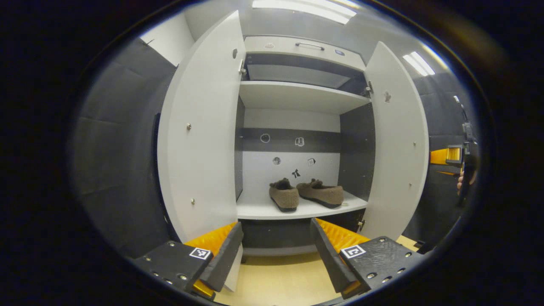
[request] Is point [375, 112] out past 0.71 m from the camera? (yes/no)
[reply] No
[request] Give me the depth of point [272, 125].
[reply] Roughly 0.530 m.
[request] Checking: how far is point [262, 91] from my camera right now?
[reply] Depth: 0.352 m.
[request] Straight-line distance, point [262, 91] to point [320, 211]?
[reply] It's about 0.446 m.
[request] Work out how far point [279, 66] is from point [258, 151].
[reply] Somewhere around 0.385 m.
